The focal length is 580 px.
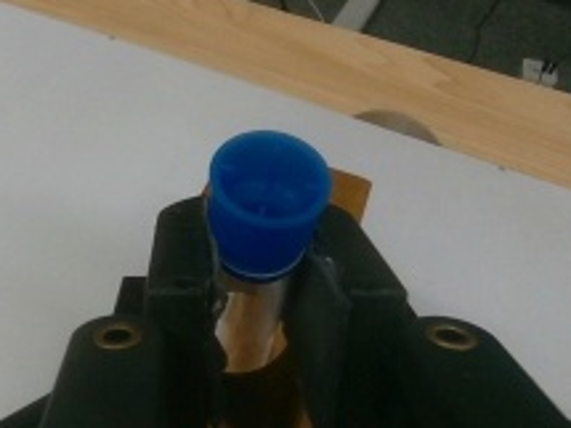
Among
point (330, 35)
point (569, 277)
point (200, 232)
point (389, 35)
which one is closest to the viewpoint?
point (200, 232)

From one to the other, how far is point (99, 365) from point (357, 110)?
0.886 ft

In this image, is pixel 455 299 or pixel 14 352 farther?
pixel 455 299

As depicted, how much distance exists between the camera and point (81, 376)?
59 millimetres

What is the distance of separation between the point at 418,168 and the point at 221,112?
9.1 cm

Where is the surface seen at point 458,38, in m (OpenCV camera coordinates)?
(0.404, -0.419, 1.462)

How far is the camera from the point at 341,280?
7.5cm

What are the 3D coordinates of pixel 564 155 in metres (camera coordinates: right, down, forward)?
(0.137, -0.029, 0.313)

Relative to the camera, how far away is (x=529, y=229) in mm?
251

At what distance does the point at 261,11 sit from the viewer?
0.36 metres

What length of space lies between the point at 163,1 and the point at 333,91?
0.13 metres

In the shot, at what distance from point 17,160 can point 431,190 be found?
0.18 metres

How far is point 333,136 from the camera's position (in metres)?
0.27

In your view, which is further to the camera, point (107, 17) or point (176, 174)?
point (107, 17)

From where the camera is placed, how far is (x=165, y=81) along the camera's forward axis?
28.0 cm

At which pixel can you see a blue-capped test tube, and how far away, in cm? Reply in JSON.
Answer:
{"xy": [269, 203], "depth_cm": 7.0}

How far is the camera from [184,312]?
0.07m

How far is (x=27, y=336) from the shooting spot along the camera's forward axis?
188 millimetres
